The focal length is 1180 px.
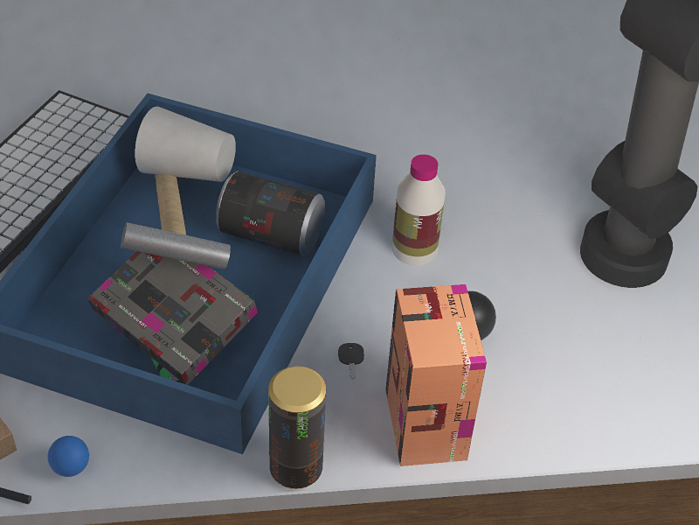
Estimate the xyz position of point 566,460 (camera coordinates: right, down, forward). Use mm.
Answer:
(221, 201, 1202)

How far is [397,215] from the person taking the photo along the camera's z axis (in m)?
1.35

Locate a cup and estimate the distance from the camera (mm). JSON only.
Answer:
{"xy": [183, 147], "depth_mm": 1359}

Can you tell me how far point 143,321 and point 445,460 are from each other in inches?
13.48

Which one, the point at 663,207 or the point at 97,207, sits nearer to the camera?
the point at 663,207

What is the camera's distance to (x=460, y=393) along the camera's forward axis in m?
1.11

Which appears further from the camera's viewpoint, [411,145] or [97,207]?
[411,145]

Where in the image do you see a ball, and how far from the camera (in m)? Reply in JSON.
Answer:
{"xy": [68, 456], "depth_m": 1.138}

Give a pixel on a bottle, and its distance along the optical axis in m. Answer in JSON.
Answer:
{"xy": [418, 213], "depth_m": 1.320}

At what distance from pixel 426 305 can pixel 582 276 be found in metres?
0.32

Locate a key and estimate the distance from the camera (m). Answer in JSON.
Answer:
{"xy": [351, 356], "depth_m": 1.280}

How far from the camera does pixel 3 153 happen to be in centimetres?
146.2

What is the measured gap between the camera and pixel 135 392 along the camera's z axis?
3.874ft

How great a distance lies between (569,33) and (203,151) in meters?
0.64

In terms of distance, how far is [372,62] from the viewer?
1647 mm

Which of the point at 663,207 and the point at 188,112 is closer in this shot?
the point at 663,207

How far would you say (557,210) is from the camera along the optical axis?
1.46 metres

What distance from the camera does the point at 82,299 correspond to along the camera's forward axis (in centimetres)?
132.0

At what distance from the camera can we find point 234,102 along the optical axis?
1574 mm

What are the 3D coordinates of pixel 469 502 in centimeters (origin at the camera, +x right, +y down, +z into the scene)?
(20.7, 41.4, 204.0)

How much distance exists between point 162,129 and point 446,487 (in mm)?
523
